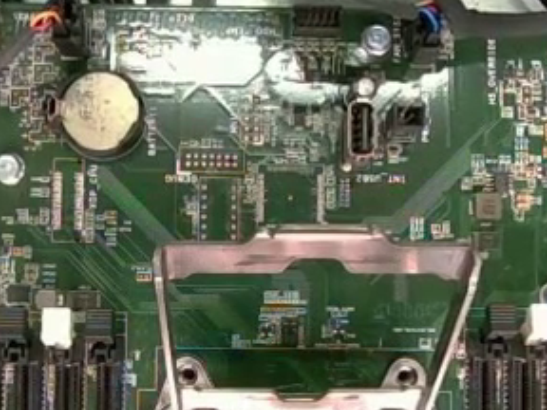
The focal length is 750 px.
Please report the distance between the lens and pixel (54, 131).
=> 19.5 cm
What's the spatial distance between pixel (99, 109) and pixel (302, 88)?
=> 5.2 cm
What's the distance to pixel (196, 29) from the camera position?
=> 20.2 cm
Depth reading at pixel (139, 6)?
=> 20.2 cm
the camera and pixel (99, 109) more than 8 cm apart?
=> yes
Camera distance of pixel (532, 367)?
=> 18.7 cm
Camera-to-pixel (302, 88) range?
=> 20.0 cm
